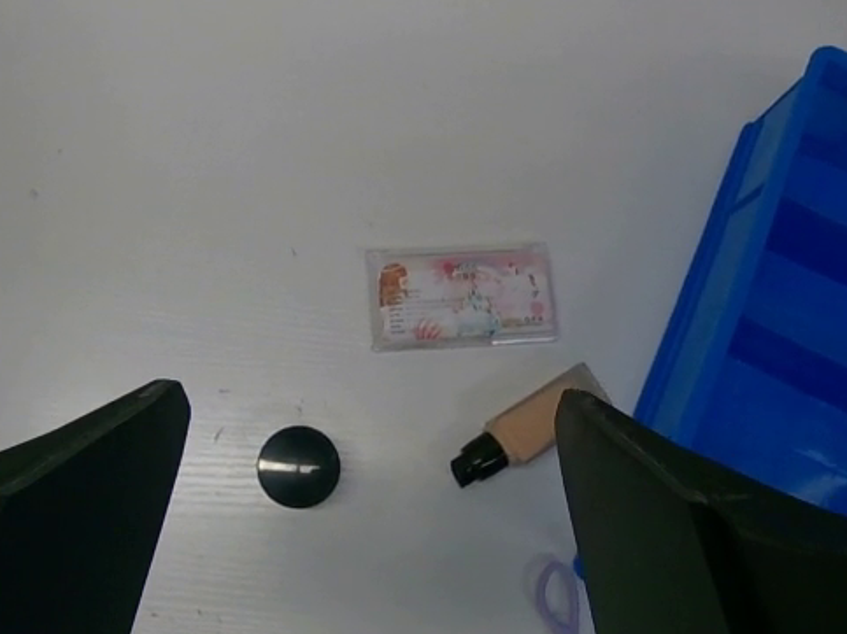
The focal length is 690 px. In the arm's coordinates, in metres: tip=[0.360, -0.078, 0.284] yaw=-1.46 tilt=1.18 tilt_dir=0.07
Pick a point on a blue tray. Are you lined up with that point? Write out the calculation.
Blue tray: at (805, 365)
Going straight down, the gripper lands at: (340, 482)
Error right in the picture ≈ 0.273 m
Error up in the picture ≈ 0.068 m
Picture right, in the arm's axes = (cos(yaw), sin(yaw)) = (cos(-1.46), sin(-1.46)) = (0.111, -0.994)
Picture up, in the arm's axes = (-sin(yaw), cos(yaw)) = (0.994, 0.111)
Move = error right · picture right + error up · picture up = 0.273 · (0.111, -0.994) + 0.068 · (0.994, 0.111) = (0.098, -0.264) m
Goal = tip + move = (0.360, -0.078) + (0.098, -0.264) = (0.458, -0.342) m
Distance to move = √(0.098² + (-0.264)²) = 0.282 m
Lined up (within 0.02 m)? 0.282 ≥ 0.02, so no
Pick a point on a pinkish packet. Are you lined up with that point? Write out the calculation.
Pinkish packet: at (477, 295)
Going straight down, the gripper lands at: (340, 482)
Error right in the picture ≈ 0.084 m
Error up in the picture ≈ 0.117 m
Picture right, in the arm's axes = (cos(yaw), sin(yaw)) = (cos(-1.46), sin(-1.46)) = (0.111, -0.994)
Picture up, in the arm's axes = (-sin(yaw), cos(yaw)) = (0.994, 0.111)
Move = error right · picture right + error up · picture up = 0.084 · (0.111, -0.994) + 0.117 · (0.994, 0.111) = (0.126, -0.071) m
Goal = tip + move = (0.360, -0.078) + (0.126, -0.071) = (0.486, -0.149) m
Distance to move = √(0.126² + (-0.071)²) = 0.145 m
Lined up (within 0.02 m)? 0.145 ≥ 0.02, so no
